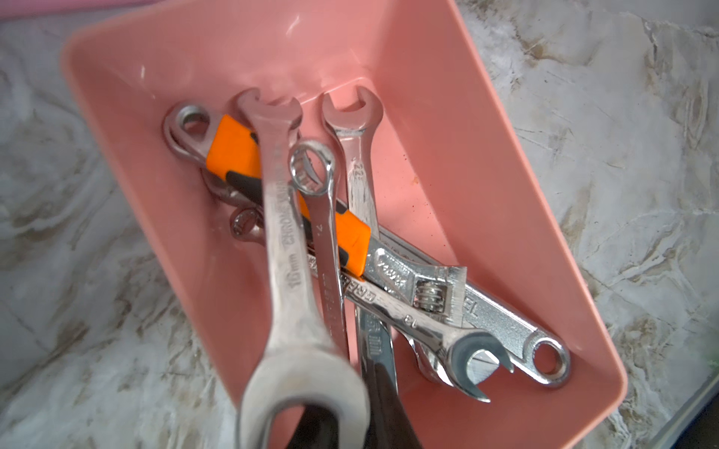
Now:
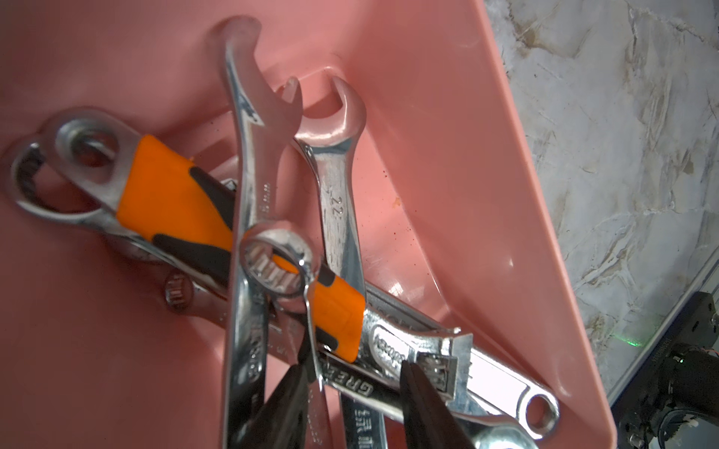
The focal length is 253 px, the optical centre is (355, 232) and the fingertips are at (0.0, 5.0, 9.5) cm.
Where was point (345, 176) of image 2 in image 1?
[365, 151]
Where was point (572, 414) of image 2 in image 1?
[583, 363]
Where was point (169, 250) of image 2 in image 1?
[235, 185]
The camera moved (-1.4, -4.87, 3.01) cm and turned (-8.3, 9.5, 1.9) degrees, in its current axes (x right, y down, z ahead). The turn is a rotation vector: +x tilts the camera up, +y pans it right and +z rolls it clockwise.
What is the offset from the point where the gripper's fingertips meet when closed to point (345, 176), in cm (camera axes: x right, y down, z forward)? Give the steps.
Same point in image 1: (365, 151)
Lens distortion: small
Corrected for the turn = (365, 151) rotated by (8.3, -9.5, -1.9) degrees = (319, 108)
Disparity in y = 108 - 176 = -68 px
Pixels from centre = 108 - 232 = -124 px
Depth = (focal length * move down - pixels from centre * move ahead) / disparity = (253 * (-4.87) - (-124) * 3.01) / (-68) = (-1232.11 - (-373.24)) / (-68) = -858.87 / (-68) = 12.6 cm
Right of the camera: about -0.5 cm
Down from the camera: about -2.6 cm
Offset = (right, down, depth) - fingertips = (-0.5, -2.6, 12.6) - (0.0, 5.0, 9.5) = (-0.5, -7.6, 3.1) cm
Between the fingers? no
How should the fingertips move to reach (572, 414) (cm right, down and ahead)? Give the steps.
Same point in image 1: (583, 363)
Lens distortion: small
Corrected for the turn = (583, 363) rotated by (8.3, -9.5, -1.9) degrees = (510, 302)
Disparity in y = 302 - 414 = -112 px
Pixels from centre = 302 - 232 = 70 px
Depth = (focal length * move down - pixels from centre * move ahead) / disparity = (253 * (-4.87) - 70 * 3.01) / (-112) = (-1232.11 - 210.7) / (-112) = -1442.81 / (-112) = 12.9 cm
Right of the camera: about 11.1 cm
Down from the camera: about 8.7 cm
Offset = (right, down, depth) - fingertips = (11.1, 8.7, 12.9) - (0.0, 5.0, 9.5) = (11.1, 3.7, 3.4) cm
Between the fingers? no
